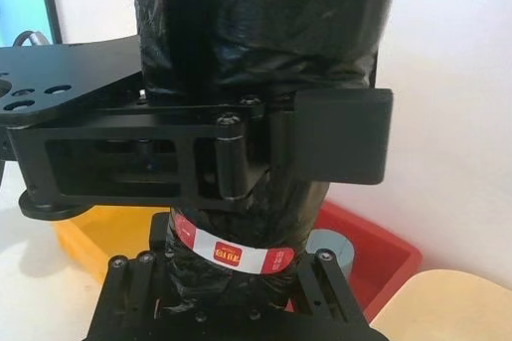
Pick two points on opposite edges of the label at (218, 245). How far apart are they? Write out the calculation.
True size ≈ 3.5 cm
Opposite edges: (176, 232), (286, 266)
Size in the image = √((286 - 176)² + (266 - 232)²) = 115 px
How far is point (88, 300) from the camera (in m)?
0.416
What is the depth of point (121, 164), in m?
0.079
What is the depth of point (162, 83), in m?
0.082
